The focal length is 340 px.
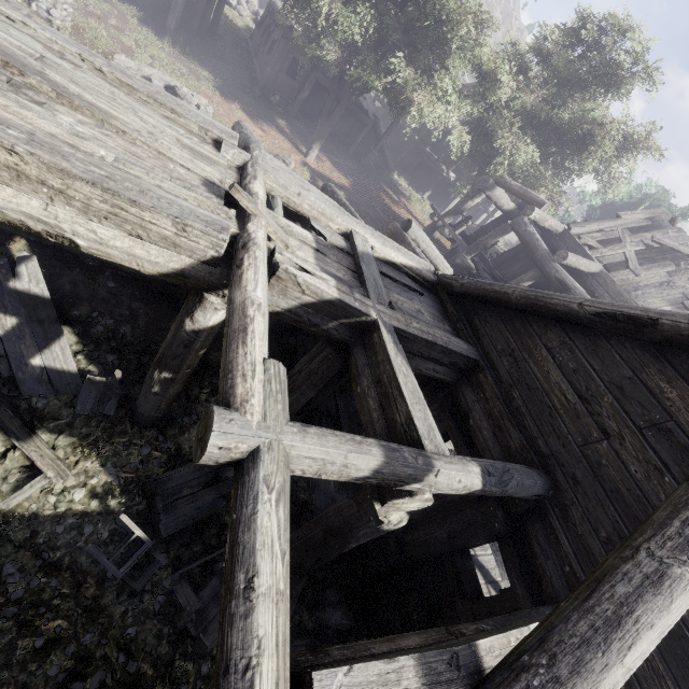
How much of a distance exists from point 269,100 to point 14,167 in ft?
70.3

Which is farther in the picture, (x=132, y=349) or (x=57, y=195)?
(x=132, y=349)

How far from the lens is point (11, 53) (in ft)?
10.9

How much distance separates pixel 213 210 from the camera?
3.96 meters

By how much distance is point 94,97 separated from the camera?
3797 mm

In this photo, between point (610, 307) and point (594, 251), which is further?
point (594, 251)

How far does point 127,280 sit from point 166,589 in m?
5.58

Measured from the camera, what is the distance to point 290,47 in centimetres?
1881

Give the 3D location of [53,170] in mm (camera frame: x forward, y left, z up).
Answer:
(2846, 2406, 1436)

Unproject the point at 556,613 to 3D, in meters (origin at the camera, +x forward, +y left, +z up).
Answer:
(2.36, -1.45, -1.84)

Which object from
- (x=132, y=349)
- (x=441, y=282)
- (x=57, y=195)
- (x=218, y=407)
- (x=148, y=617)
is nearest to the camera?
(x=218, y=407)

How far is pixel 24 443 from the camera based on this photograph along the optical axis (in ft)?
15.9

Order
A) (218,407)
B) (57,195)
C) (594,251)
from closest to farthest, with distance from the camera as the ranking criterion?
(218,407), (57,195), (594,251)

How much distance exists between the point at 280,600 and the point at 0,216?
386 centimetres

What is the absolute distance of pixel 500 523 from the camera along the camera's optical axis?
5.12 meters

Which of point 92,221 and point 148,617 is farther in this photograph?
point 148,617

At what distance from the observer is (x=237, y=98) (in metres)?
17.1

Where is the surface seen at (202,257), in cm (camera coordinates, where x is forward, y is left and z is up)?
(376, 155, 95)

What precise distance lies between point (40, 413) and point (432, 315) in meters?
6.72

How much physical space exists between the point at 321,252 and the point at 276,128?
53.4 ft

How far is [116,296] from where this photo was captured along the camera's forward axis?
671cm

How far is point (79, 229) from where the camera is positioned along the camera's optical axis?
323 cm

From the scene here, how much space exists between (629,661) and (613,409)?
3.22 metres
